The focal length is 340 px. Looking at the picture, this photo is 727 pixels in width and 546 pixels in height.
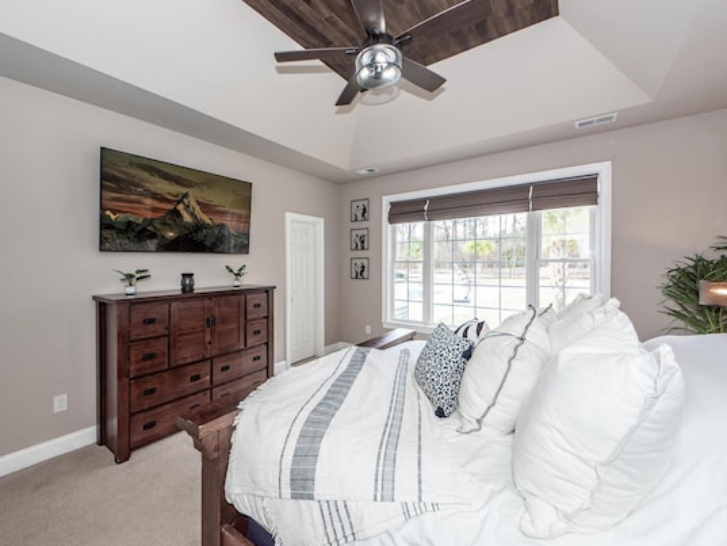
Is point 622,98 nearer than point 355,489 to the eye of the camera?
No

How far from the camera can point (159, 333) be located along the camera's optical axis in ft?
8.19

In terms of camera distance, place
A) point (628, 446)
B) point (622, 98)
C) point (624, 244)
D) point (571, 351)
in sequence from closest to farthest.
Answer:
1. point (628, 446)
2. point (571, 351)
3. point (622, 98)
4. point (624, 244)

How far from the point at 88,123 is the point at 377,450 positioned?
3135mm

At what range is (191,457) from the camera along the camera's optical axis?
7.82 feet

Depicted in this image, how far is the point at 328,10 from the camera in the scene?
7.84 ft

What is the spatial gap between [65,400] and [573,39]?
4696 mm

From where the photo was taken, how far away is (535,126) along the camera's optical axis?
319cm

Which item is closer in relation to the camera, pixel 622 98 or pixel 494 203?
pixel 622 98

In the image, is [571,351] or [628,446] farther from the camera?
[571,351]

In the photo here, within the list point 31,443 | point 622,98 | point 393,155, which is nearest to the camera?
point 31,443

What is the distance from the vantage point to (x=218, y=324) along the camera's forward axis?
2968 mm

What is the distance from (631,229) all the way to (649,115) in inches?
38.1

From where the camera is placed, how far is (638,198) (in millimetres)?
3285

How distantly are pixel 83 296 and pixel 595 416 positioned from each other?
3.21 metres

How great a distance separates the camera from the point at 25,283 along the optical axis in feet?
7.20

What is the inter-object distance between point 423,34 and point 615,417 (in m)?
2.00

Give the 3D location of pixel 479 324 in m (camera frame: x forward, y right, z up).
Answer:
(2.05, 0.67, -0.30)

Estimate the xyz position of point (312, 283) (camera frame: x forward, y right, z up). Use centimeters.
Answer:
(484, -77, -15)

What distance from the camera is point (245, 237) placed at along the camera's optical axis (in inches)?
147

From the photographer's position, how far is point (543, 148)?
3.66 metres

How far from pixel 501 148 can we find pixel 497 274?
141cm

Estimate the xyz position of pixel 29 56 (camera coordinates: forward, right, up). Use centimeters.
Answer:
(187, -203, 131)
